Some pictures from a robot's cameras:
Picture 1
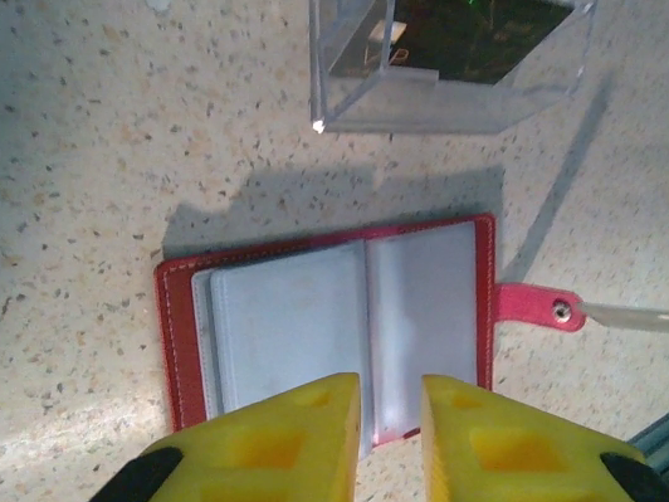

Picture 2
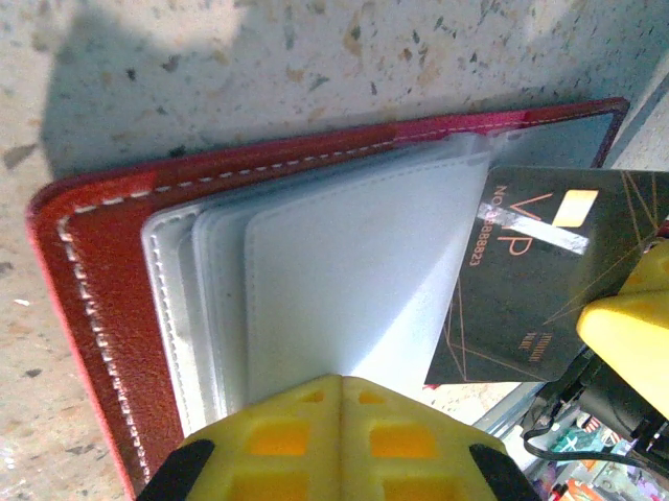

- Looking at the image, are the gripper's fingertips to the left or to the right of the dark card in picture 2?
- left
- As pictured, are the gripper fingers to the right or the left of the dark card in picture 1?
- left
